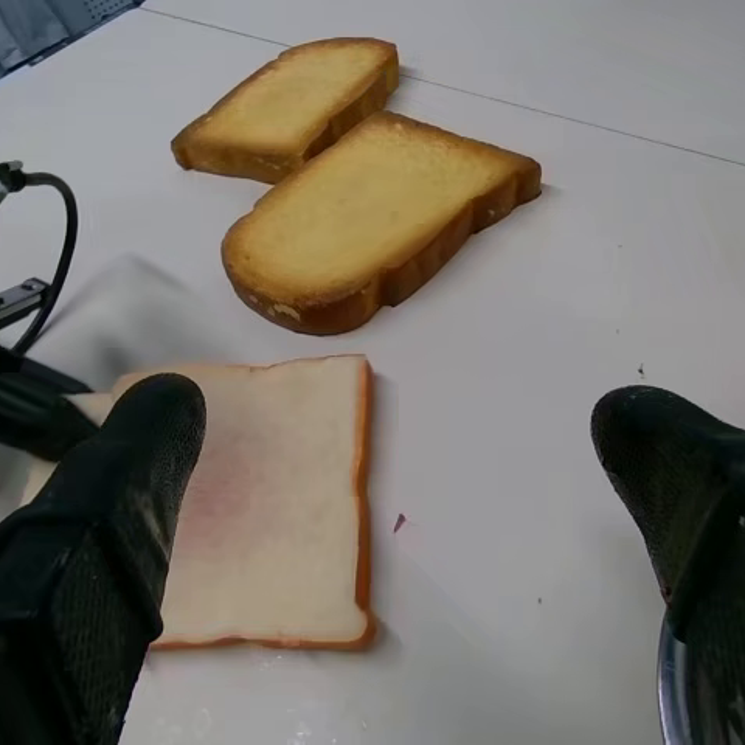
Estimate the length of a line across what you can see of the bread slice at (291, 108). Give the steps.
Actual size ≈ 14.3 cm
Opposite edges: (207, 170), (386, 41)
Size in pixels = √((386 - 207)² + (170 - 41)²) = 221 px
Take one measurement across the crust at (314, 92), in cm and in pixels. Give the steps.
Actual size ≈ 14.3 cm
Opposite edges: (204, 171), (385, 42)
Size in pixels = √((385 - 204)² + (171 - 42)²) = 222 px
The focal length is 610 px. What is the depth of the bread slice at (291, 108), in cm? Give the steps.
Depth = focal length · actual size / size in pixels = 610 · 14.3 / 221 = 39.5 cm
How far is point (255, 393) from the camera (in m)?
0.24
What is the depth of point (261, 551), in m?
0.20
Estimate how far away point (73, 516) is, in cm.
6.5
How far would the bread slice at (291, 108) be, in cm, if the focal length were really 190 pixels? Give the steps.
Depth = focal length · actual size / size in pixels = 190 · 14.3 / 221 = 12.3 cm
